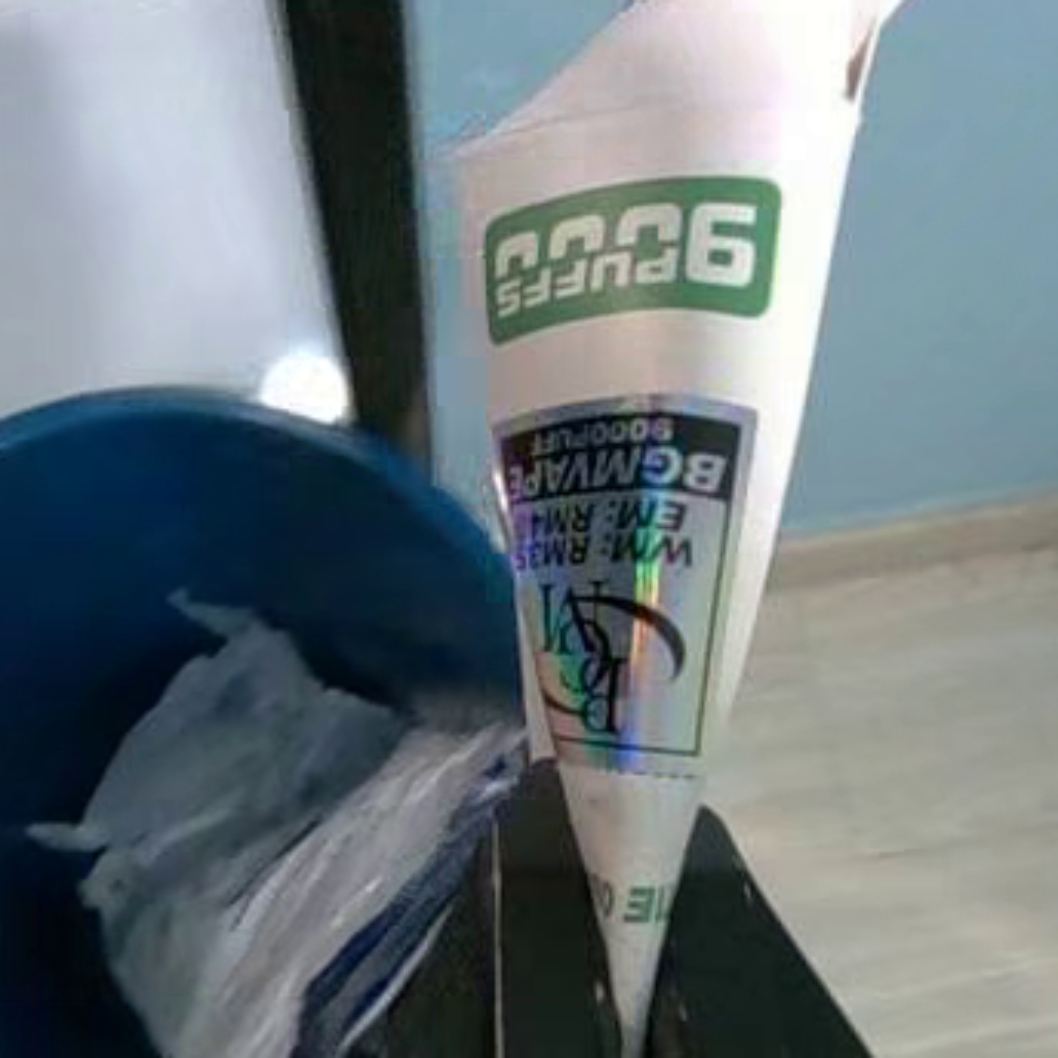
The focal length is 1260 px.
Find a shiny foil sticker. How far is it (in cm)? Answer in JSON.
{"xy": [625, 484], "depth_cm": 6.9}
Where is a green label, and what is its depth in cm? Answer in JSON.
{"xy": [647, 244], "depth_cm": 6.7}
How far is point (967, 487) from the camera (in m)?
0.726
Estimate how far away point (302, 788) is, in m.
0.598
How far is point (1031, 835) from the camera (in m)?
0.724
